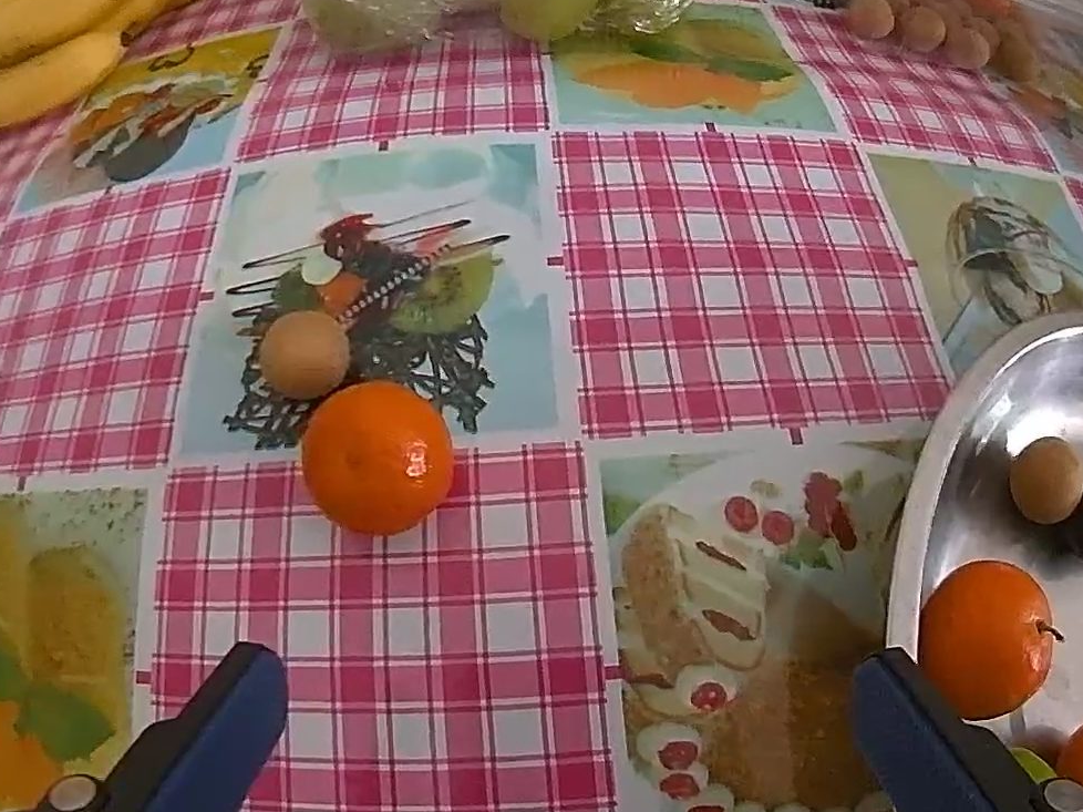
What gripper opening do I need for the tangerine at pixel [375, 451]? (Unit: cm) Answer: 3.6 cm
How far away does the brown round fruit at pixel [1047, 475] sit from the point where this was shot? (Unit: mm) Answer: Somewhere near 165 mm.
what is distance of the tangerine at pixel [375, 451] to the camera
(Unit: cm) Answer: It's 15.0 cm away.
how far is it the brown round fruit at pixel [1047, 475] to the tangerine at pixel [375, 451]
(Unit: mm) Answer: It comes to 186 mm.
